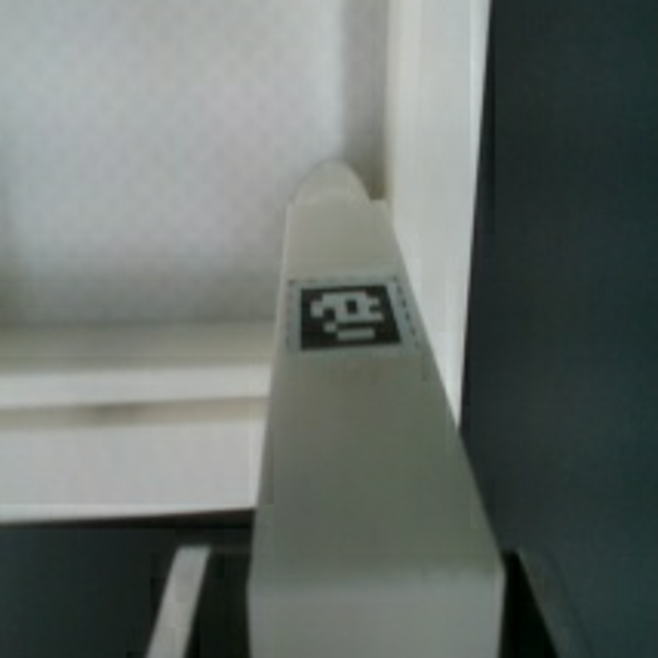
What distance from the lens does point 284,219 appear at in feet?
0.602

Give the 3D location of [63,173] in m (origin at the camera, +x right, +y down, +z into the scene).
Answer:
(-0.096, -0.032, 0.176)

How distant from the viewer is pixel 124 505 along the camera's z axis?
0.567ft

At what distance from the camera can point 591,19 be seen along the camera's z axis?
0.584 ft

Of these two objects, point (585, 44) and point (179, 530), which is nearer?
point (585, 44)

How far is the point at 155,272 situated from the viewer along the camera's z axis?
185 mm

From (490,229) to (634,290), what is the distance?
0.212ft

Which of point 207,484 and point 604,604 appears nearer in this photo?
point 207,484

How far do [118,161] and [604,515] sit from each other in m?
0.224

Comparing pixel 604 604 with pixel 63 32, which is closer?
pixel 63 32

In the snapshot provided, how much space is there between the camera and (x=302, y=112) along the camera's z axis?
0.176 m

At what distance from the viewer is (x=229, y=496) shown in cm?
17.5

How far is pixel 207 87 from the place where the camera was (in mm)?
172

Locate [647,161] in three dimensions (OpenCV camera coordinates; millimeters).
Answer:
(124, -37, 190)

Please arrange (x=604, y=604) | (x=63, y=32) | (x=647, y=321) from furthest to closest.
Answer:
1. (x=604, y=604)
2. (x=647, y=321)
3. (x=63, y=32)

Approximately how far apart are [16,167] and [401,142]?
0.136 meters

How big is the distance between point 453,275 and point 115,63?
124 mm

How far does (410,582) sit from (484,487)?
0.167m

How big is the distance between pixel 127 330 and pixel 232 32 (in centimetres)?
7.3

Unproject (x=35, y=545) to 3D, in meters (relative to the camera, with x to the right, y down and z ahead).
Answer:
(-0.125, 0.052, 0.208)

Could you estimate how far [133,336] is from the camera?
17.8 cm

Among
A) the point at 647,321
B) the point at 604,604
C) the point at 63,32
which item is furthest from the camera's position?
the point at 604,604

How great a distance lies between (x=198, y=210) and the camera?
181mm
